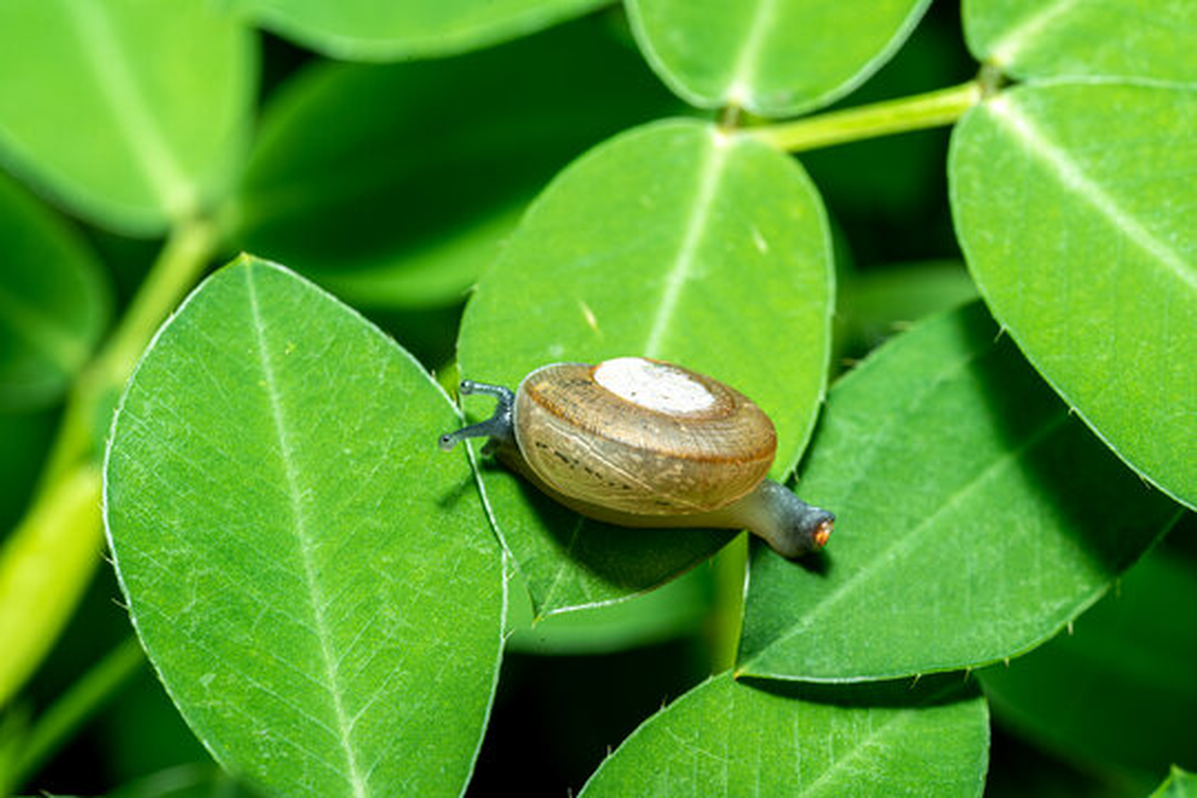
Pixel (752, 402) appears at a camera distance of 8.3 cm.
The green leaf @ (655, 295) is at a depth of 8.6 cm.
From the look of it, pixel (395, 196) is 10.9 cm from the camera.
The camera sees pixel (247, 451) at a depth of 7.6 cm.
